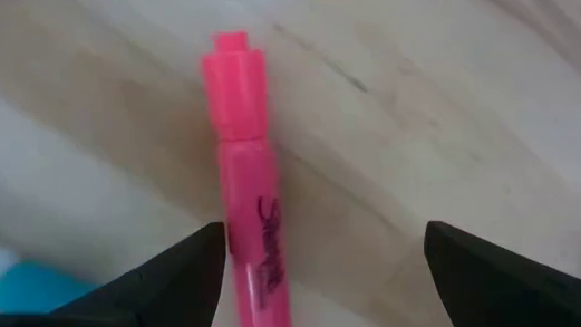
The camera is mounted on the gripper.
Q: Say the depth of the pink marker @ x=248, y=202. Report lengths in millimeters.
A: 102
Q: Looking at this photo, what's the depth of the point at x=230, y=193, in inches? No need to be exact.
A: 4
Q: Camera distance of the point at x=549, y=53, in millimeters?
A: 123
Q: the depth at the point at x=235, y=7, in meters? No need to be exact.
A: 0.11
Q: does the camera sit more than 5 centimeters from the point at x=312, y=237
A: Yes
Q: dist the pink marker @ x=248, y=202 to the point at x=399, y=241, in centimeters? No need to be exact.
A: 6
